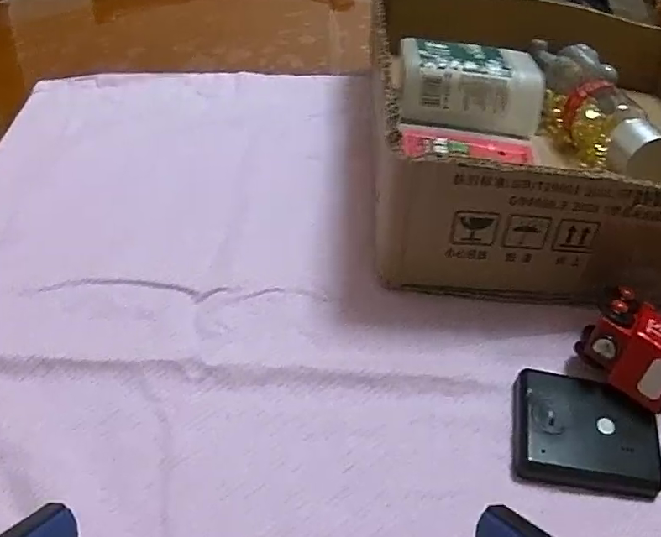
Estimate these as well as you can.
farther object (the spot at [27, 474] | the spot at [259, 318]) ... the spot at [259, 318]
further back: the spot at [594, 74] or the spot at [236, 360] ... the spot at [594, 74]
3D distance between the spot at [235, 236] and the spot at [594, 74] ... 10.8 inches
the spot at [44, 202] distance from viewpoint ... 13.3 inches
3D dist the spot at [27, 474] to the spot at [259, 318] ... 4.8 inches
